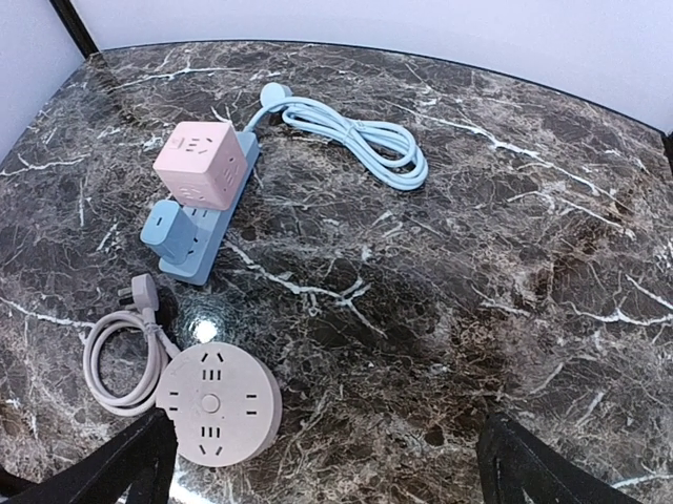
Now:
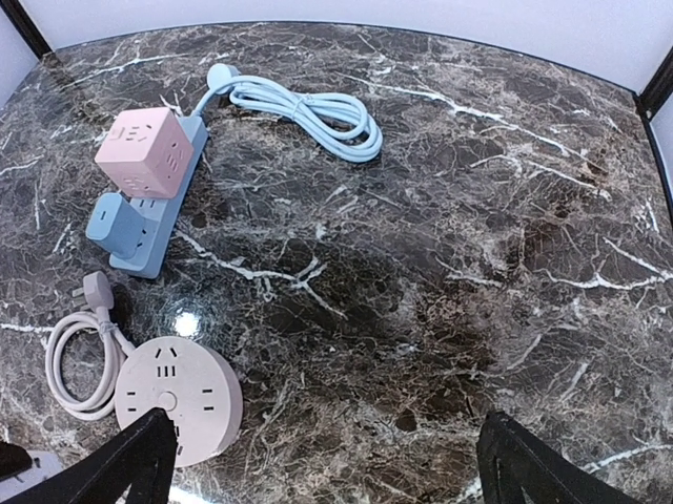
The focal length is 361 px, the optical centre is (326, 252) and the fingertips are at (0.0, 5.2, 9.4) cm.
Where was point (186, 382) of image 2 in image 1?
[231, 386]
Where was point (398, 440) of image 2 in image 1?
[425, 453]
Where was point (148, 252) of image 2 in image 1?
[199, 260]
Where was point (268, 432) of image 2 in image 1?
[304, 438]
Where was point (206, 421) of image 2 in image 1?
[248, 425]
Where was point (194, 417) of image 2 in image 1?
[235, 420]
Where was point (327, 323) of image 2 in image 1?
[368, 340]
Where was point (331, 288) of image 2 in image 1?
[374, 307]
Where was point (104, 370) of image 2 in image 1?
[146, 369]
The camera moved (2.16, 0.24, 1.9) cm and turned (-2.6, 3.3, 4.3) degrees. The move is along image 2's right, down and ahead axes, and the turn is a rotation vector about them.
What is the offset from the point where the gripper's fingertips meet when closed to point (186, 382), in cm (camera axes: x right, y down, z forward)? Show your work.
Match in image 1: (231, 386)
Lens distortion: too large to triangulate
Estimated depth: about 23.7 cm
Right of the camera: about -10.2 cm
Down from the camera: about 9.4 cm
From the fingertips = (right, down, depth) - fingertips = (-10.2, 9.4, 23.7) - (0.0, 5.2, 9.4) = (-10.2, 4.2, 14.3) cm
Between the fingers? no
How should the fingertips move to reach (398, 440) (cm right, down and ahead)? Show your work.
Match in image 1: (425, 453)
Lens distortion: too large to triangulate
Estimated depth: about 23.7 cm
Right of the camera: about 5.2 cm
Down from the camera: about 13.8 cm
From the fingertips = (right, down, depth) - fingertips = (5.2, 13.8, 23.7) - (0.0, 5.2, 9.4) = (5.2, 8.6, 14.3) cm
Between the fingers? no
